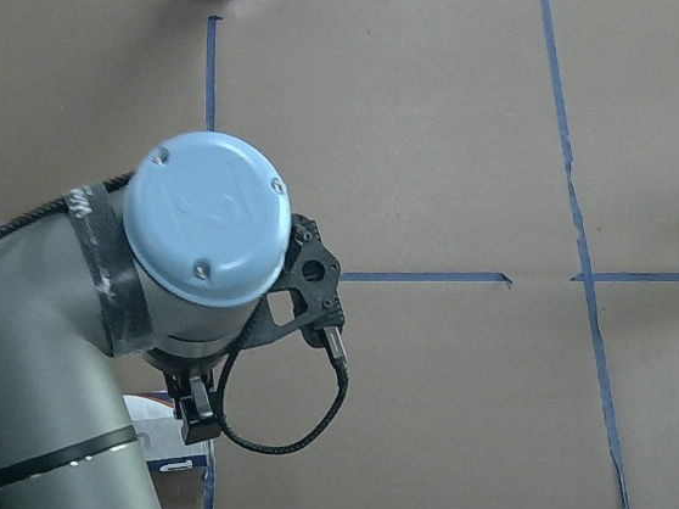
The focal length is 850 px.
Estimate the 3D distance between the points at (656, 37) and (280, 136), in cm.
47.6
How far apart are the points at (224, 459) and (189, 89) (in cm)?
44.2
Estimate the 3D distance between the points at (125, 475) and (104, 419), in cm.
2.8
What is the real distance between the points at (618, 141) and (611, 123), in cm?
2.4
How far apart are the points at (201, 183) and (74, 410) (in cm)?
11.6
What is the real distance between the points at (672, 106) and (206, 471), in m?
0.684
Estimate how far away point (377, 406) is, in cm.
84.9
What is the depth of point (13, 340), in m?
0.377
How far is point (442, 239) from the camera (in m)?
0.916
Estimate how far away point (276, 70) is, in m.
0.991
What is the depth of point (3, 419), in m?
0.379
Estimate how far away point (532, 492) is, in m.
0.821
